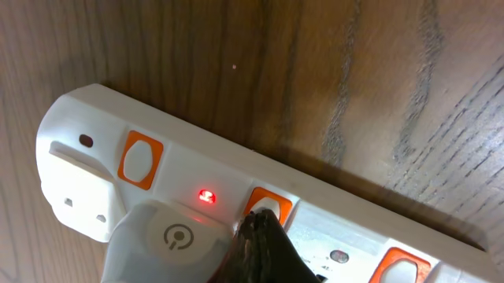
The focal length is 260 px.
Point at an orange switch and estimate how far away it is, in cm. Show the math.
Position in the image: (142, 152)
Edge pixels: (122, 154), (158, 166)
Apparent size = √((158 - 122)² + (166 - 154)²) = 38 px
Real size ≈ 1.6 cm
Distance = focal length · real size / apparent size = 260 · 1.6 / 38 = 10.9 cm
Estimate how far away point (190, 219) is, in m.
0.089
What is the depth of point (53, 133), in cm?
10.7
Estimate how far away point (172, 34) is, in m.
0.099
